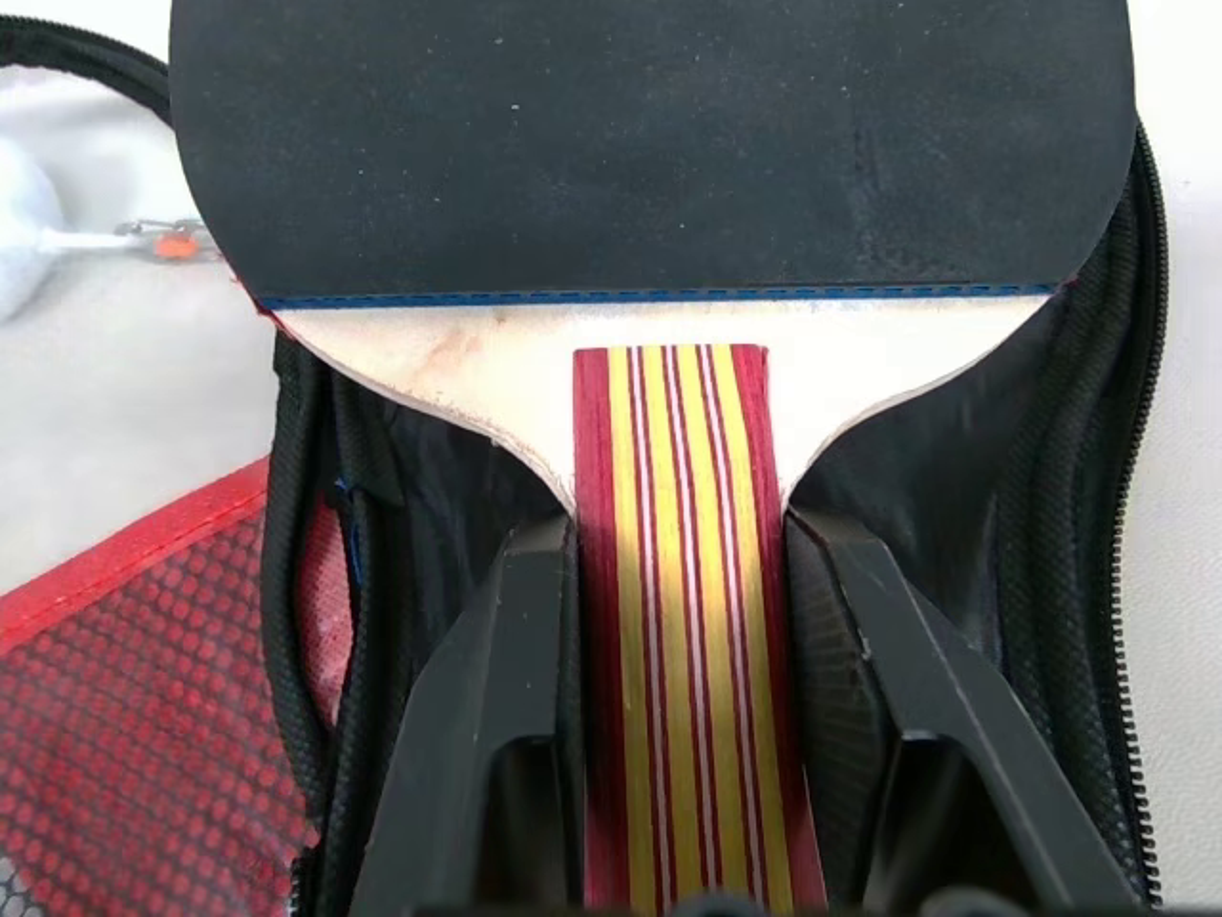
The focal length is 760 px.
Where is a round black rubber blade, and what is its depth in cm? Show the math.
Position in the image: (652, 146)
Opposite edges: (182, 154), (1129, 154)
Size in the image = 1129 − 182 = 947 px
True size ≈ 13.2 cm
Distance from the camera = focal length × true size / size in the image = 760 × 13.2 / 947 = 10.6 cm
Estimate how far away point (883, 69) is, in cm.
10.6
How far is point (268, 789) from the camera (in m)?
0.120
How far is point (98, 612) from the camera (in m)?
0.137
